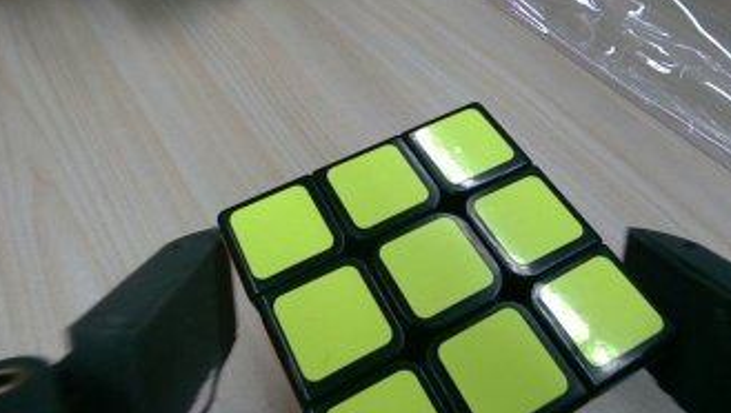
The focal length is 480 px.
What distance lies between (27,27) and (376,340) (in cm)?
21.6

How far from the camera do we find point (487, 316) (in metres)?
0.073

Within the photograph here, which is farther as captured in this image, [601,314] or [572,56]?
[572,56]

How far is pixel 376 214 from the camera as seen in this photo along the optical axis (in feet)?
0.274

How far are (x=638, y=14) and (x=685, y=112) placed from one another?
2.18 inches

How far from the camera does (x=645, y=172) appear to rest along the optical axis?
0.156 m

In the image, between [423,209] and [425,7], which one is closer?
[423,209]

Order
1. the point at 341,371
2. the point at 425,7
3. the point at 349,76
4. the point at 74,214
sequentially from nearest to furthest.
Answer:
the point at 341,371, the point at 74,214, the point at 349,76, the point at 425,7

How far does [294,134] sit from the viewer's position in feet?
0.556

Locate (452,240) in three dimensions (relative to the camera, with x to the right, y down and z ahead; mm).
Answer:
(15, 6, 80)

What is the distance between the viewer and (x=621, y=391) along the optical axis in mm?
119

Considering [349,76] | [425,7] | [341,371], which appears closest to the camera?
[341,371]

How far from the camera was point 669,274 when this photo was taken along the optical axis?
7.6cm

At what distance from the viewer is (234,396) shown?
0.121 metres

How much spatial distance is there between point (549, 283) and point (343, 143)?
0.340 ft

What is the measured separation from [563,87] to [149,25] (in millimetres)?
168

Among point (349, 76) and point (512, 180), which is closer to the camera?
point (512, 180)

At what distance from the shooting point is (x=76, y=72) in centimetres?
19.0

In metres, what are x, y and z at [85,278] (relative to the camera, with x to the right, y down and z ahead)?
(-0.081, 0.021, 0.142)

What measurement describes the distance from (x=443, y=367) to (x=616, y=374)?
2.5 centimetres

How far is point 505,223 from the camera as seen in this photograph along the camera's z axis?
0.267ft

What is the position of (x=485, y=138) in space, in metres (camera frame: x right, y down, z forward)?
(0.023, -0.013, 0.091)
